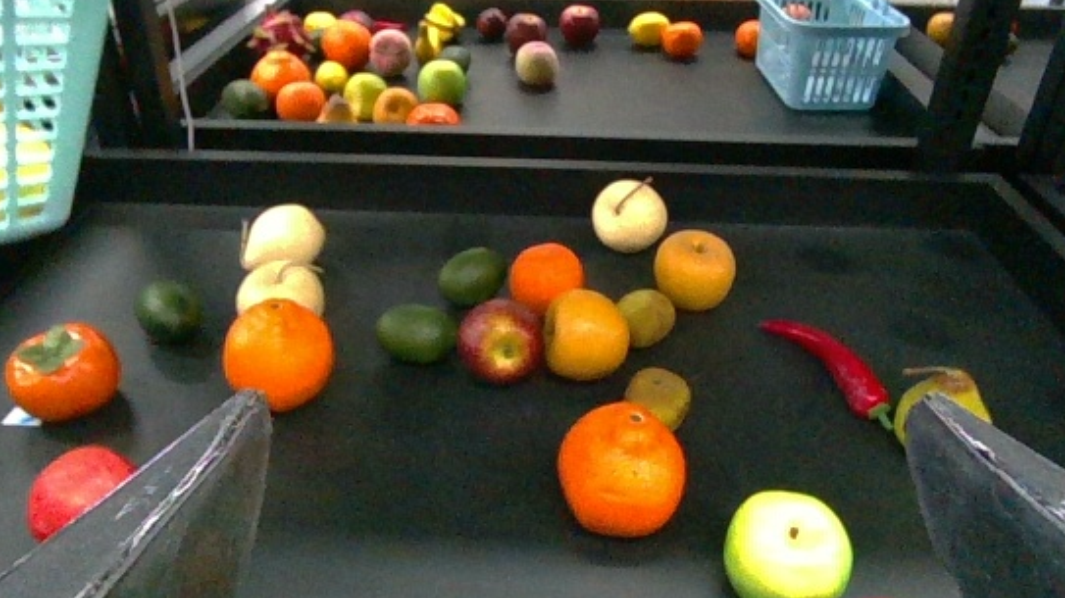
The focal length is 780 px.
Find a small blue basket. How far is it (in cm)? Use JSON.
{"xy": [830, 42], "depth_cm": 138.1}
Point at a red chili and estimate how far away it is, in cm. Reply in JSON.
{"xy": [832, 365], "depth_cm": 76.2}
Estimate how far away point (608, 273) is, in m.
0.93
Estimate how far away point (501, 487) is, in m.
0.64
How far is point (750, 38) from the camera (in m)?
1.73
